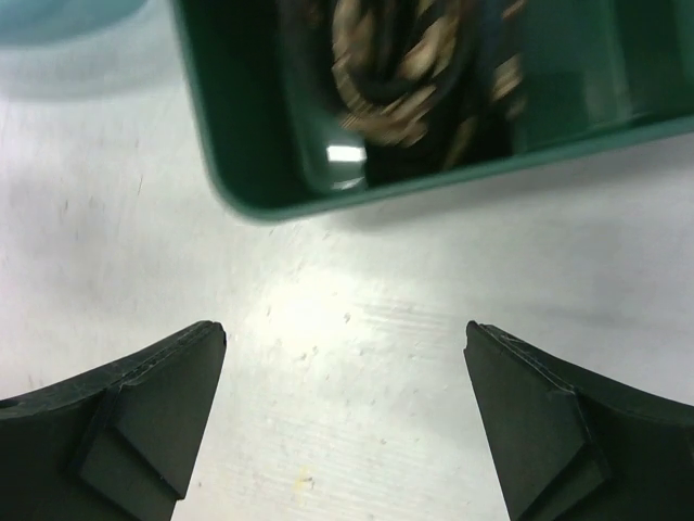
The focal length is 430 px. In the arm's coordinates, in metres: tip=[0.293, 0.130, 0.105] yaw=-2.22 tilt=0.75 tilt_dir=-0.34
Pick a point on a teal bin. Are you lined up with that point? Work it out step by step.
Teal bin: pixel (608, 64)
Going straight down, the gripper lands at: (388, 264)
Error right in the picture ≈ 0.107 m
Error up in the picture ≈ 0.102 m
Picture right, in the arm's axes = (cos(yaw), sin(yaw)) = (cos(-2.22), sin(-2.22)) = (-0.605, -0.797)
Picture up, in the arm's axes = (-sin(yaw), cos(yaw)) = (0.797, -0.605)
Move = error right × picture right + error up × picture up = 0.107 × (-0.605, -0.797) + 0.102 × (0.797, -0.605) = (0.017, -0.147) m
Goal = tip + move = (0.293, 0.130) + (0.017, -0.147) = (0.310, -0.017) m
Distance to move = √(0.017² + (-0.147)²) = 0.148 m
Lined up (within 0.02 m)? 0.148 ≥ 0.02, so no
